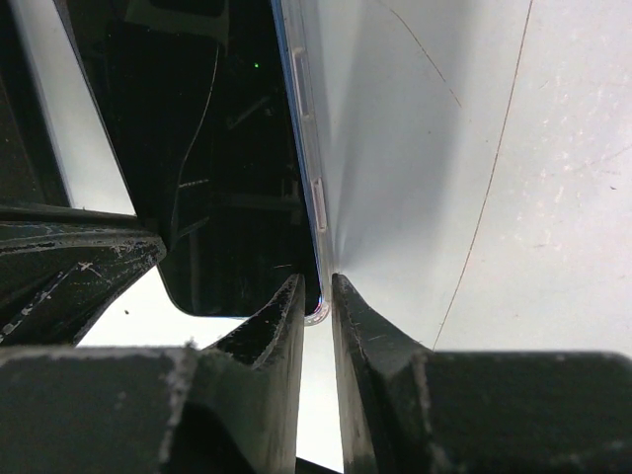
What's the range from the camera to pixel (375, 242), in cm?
14.8
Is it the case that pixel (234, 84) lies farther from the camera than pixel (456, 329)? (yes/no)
no
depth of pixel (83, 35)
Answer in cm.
12.5
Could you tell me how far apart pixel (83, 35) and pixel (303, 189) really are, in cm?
8.7
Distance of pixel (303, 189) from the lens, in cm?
13.8
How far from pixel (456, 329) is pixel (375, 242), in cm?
4.8
